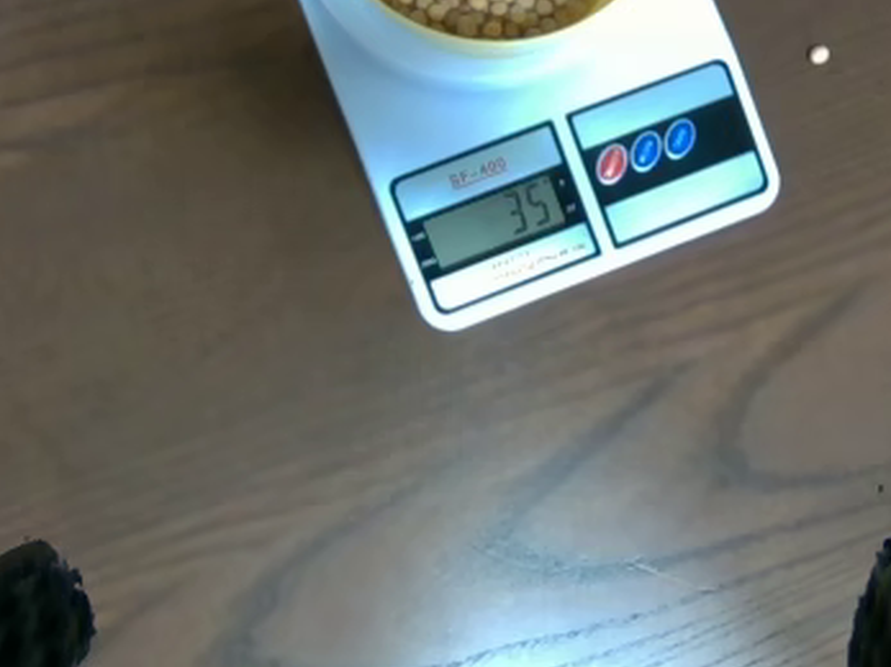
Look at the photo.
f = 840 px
- Which side of the fingers is the white scale seen at <571, 157> on, and how far over in centimeters? Count right as positive.
= +3.6
- Ignoring left-right and up-down, how far ahead of the fingers along the approach axis is the white scale seen at <571, 157> in centimeters?
= 24.4
